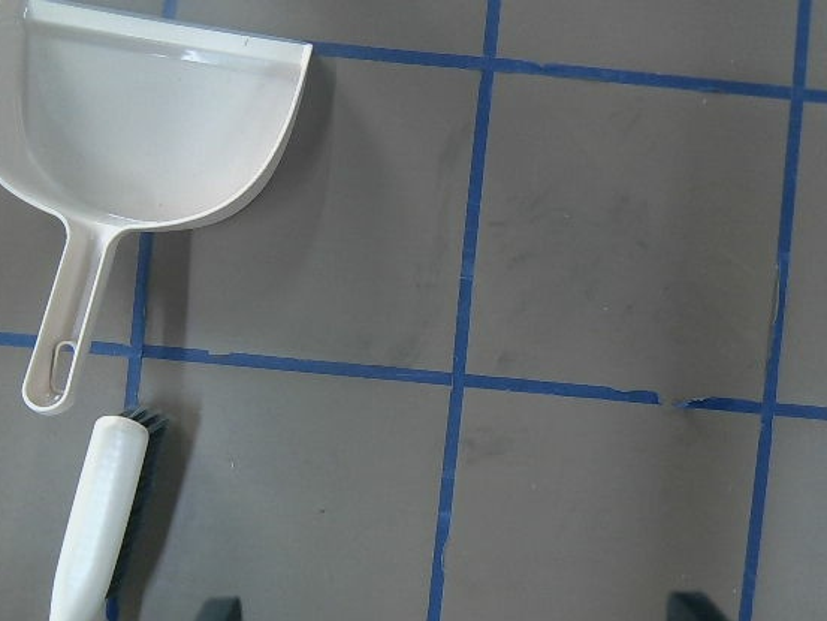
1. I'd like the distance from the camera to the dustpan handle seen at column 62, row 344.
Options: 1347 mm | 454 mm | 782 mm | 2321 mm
454 mm
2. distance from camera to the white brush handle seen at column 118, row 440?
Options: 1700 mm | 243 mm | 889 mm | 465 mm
465 mm
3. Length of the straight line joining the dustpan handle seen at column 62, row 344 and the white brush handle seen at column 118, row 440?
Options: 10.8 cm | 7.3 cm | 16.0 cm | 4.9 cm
7.3 cm
